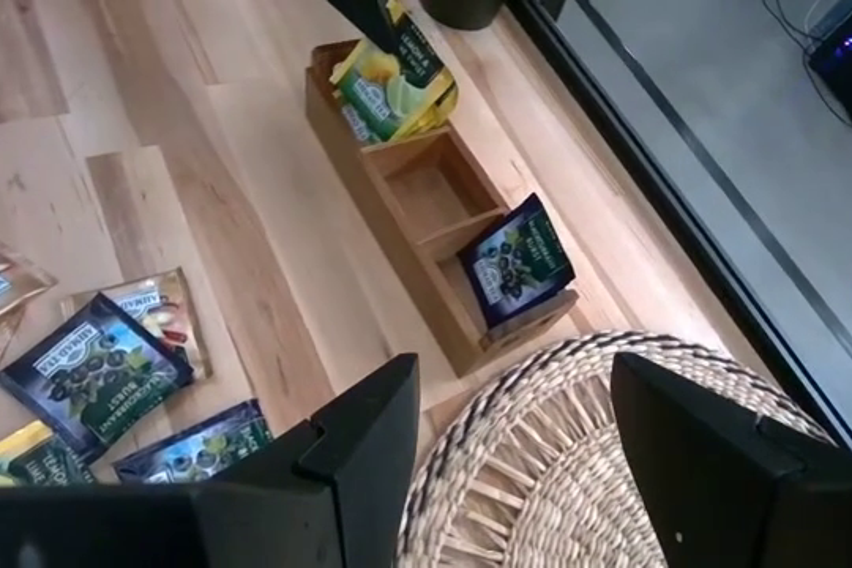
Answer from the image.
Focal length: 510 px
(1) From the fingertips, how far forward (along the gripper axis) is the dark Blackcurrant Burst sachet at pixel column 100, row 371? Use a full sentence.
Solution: The along-axis distance from the fingertips to the dark Blackcurrant Burst sachet at pixel column 100, row 371 works out to 5.7 in.
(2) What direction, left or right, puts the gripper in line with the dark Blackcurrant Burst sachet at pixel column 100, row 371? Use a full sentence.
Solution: In this image, the dark Blackcurrant Burst sachet at pixel column 100, row 371 sits on the gripper's left.
